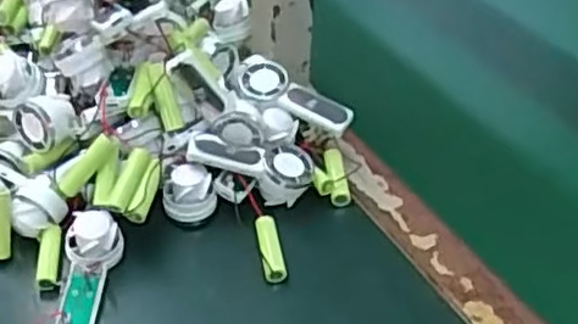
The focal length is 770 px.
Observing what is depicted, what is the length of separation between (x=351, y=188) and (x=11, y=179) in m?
0.258

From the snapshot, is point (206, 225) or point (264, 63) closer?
point (206, 225)

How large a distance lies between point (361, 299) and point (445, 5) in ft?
1.431

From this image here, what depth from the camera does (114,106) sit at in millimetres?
555

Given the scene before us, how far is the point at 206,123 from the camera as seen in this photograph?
58.1 cm

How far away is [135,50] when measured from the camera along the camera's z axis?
58.1 centimetres

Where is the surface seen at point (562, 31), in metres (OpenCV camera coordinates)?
(0.305, -0.148, 0.897)

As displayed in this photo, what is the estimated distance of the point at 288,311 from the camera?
515 millimetres

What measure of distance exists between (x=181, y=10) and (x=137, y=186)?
0.202 m

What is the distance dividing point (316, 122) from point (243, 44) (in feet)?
0.455

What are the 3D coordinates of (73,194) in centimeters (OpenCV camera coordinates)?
(-15.9, 2.4, 55.2)

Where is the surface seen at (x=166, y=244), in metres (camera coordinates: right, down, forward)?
(-0.092, 0.061, 0.565)

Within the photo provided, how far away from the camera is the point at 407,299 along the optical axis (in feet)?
1.723

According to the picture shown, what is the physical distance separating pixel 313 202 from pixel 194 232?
94 millimetres

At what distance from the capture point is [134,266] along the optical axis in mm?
553

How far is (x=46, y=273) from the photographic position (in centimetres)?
53.4

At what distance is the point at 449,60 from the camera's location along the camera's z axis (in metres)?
0.877

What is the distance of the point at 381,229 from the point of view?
1.894 feet

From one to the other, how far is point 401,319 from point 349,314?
0.034 metres
